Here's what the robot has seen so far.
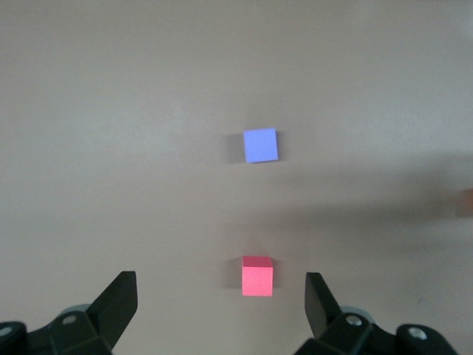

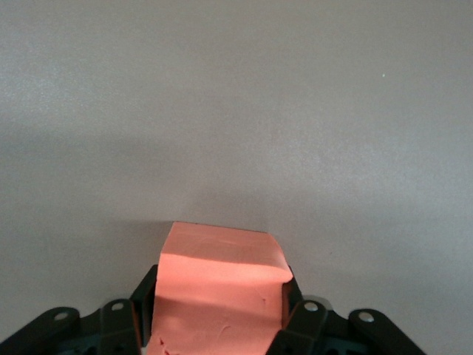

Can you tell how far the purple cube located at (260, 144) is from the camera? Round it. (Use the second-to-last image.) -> Approx. 55 centimeters
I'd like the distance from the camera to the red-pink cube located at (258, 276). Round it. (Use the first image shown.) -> Approx. 58 centimeters
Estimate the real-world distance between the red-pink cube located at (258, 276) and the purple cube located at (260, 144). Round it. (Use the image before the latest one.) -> Approx. 27 centimeters
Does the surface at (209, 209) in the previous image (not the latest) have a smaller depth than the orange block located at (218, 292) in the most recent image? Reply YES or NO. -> NO
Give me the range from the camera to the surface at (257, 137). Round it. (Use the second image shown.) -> Approx. 18 centimeters
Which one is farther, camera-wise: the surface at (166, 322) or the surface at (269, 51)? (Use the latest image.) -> The surface at (269, 51)
